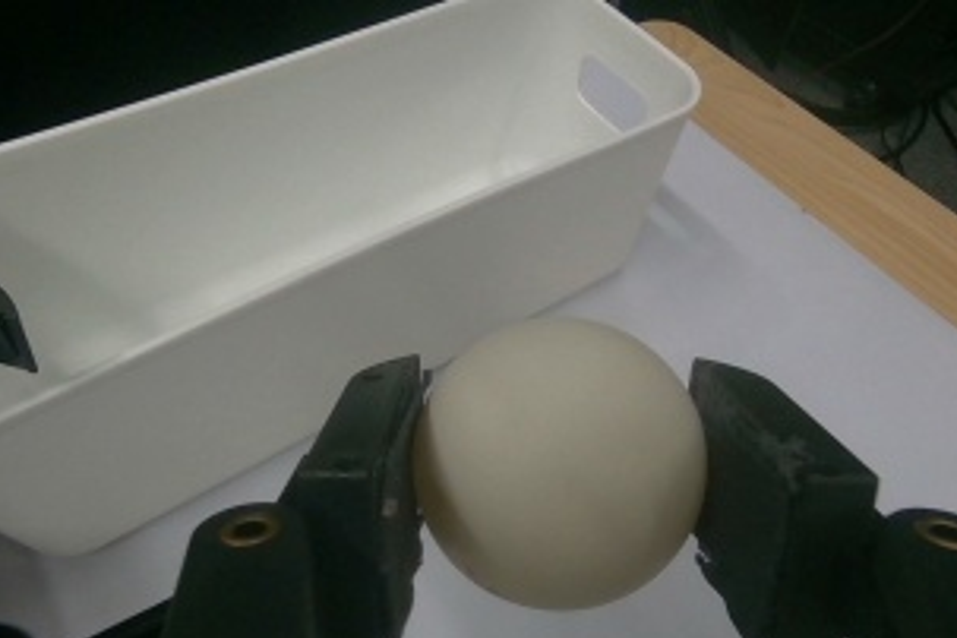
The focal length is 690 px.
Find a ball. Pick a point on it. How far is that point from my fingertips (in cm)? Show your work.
Where the fingertips would meet: at (539, 418), depth ≈ 11.2 cm
Ball: at (560, 462), depth ≈ 7.8 cm
Ahead = object depth - fingertip depth = 7.8 - 11.2 = -3.4 cm
Right of the fingertips ≈ 0.0 cm
Down from the fingertips ≈ 0.3 cm
Total distance = √(ahead² + right² + down²) = √((-3.4)² + 0.0² + 0.3²) = 3.4 cm
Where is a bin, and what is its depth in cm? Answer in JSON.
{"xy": [228, 203], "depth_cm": 27.0}
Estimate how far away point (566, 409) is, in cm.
7.8
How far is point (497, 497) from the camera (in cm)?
8.0
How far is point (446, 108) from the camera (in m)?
0.302
